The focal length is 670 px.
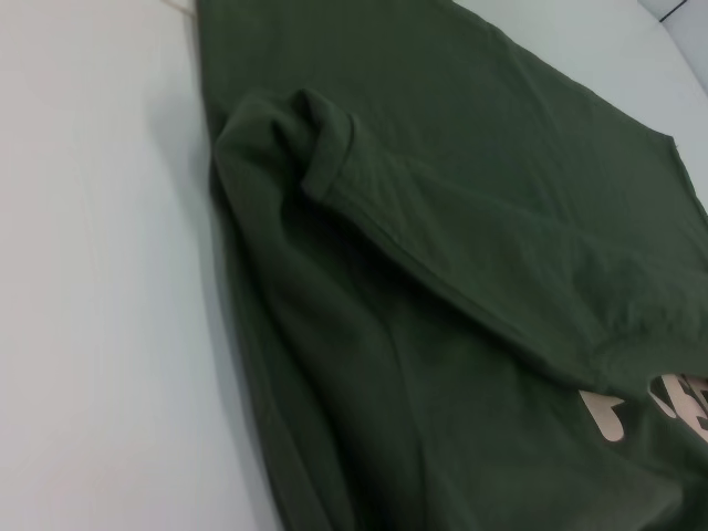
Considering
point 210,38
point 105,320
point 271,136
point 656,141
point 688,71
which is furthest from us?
point 688,71

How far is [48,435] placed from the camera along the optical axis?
16.1cm

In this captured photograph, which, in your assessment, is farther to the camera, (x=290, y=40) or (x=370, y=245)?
(x=290, y=40)

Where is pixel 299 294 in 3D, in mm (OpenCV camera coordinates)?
(-15, 8, 220)

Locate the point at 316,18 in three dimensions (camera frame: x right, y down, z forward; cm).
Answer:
(-1.5, -12.8, 34.4)

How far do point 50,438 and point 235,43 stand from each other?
0.621ft

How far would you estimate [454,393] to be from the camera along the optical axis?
0.828ft

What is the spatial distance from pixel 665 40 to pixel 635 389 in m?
0.813

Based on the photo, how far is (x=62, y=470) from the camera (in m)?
0.159

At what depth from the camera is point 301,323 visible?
218 millimetres

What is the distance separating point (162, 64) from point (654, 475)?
278mm

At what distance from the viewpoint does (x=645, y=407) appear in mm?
340

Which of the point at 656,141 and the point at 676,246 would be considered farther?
the point at 656,141

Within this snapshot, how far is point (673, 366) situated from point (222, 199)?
28.6 centimetres

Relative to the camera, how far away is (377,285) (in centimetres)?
25.3

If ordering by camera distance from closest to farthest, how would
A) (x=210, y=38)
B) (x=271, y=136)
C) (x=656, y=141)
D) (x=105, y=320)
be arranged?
1. (x=105, y=320)
2. (x=271, y=136)
3. (x=210, y=38)
4. (x=656, y=141)

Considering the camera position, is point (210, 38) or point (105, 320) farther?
point (210, 38)

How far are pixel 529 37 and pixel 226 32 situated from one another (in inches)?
14.19

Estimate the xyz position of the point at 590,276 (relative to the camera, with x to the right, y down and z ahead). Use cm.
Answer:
(13.9, 0.4, 38.7)

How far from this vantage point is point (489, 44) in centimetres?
48.3

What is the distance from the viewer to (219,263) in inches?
8.76

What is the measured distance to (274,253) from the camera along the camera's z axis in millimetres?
222

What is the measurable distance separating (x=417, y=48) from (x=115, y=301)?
27.6 centimetres
